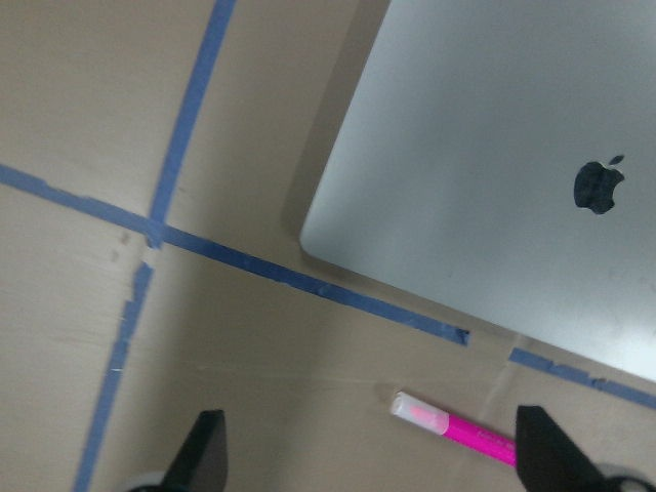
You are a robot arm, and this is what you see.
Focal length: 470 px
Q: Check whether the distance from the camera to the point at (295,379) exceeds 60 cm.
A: No.
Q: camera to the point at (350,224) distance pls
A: Roughly 33.4 cm.
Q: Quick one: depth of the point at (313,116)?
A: Roughly 32.5 cm.
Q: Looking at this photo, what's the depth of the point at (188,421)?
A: Roughly 36.0 cm.
